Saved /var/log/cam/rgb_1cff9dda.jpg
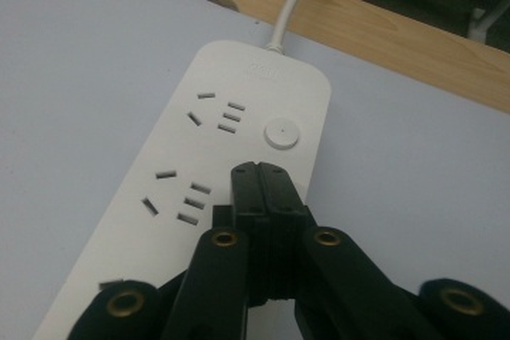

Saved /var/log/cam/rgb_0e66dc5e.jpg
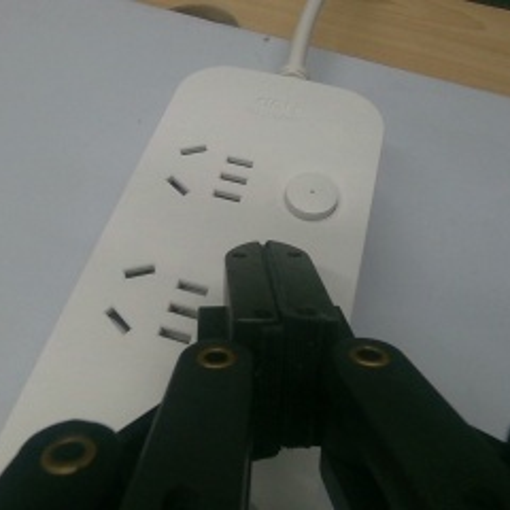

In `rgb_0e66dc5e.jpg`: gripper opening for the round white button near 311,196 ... 14 mm
